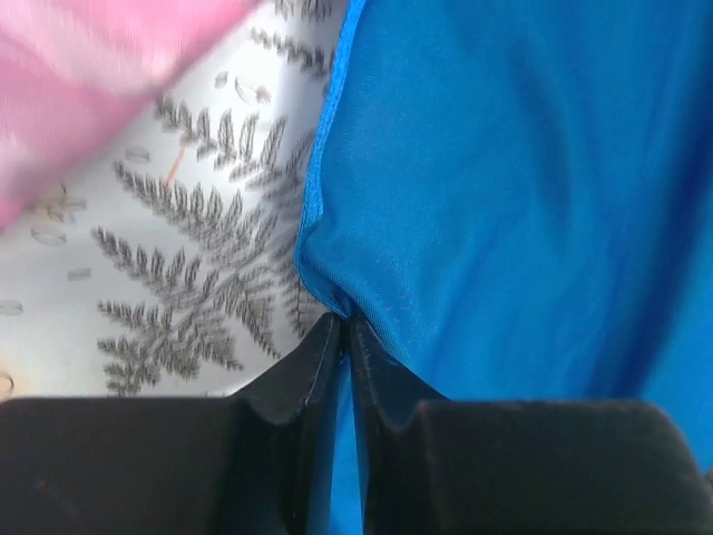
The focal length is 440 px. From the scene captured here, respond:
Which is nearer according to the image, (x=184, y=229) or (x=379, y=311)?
(x=184, y=229)

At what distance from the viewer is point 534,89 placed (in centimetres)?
14.1

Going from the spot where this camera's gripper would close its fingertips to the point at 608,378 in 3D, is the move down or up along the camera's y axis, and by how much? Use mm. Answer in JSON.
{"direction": "down", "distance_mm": 40}

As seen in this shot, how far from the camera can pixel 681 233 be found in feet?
0.653

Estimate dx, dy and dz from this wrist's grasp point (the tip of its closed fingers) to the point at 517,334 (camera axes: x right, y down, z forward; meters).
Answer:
(0.076, 0.010, 0.043)

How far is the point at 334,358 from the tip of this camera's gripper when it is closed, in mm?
29

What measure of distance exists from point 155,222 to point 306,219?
4.0 centimetres

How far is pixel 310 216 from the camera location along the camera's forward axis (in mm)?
125

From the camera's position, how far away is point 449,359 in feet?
0.589

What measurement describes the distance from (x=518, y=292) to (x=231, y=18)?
0.146 m

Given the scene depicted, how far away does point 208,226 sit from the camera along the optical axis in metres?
0.121

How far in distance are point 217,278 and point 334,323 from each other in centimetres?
3.7

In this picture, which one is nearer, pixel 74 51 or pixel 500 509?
pixel 500 509

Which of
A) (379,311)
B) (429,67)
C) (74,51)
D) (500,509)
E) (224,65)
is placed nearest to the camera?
(500,509)

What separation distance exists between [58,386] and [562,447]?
0.443 ft

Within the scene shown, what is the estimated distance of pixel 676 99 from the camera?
16.6cm

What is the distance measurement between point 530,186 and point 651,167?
0.063 meters

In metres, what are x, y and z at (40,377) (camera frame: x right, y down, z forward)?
(-0.085, 0.029, 0.119)

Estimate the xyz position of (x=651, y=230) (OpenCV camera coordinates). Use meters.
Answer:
(0.138, -0.019, 0.197)

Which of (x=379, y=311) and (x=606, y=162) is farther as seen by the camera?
(x=606, y=162)

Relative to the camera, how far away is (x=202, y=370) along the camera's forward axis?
13.9 cm

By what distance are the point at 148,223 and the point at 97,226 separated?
12 millimetres

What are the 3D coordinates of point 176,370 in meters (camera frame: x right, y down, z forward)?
(-0.053, 0.031, 0.135)

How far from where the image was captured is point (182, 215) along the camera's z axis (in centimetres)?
11.7

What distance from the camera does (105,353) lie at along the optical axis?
124 mm

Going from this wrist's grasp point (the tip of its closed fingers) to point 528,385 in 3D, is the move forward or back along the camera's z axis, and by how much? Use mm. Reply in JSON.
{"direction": "forward", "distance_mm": 62}

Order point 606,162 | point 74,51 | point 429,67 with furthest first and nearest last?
point 606,162
point 429,67
point 74,51
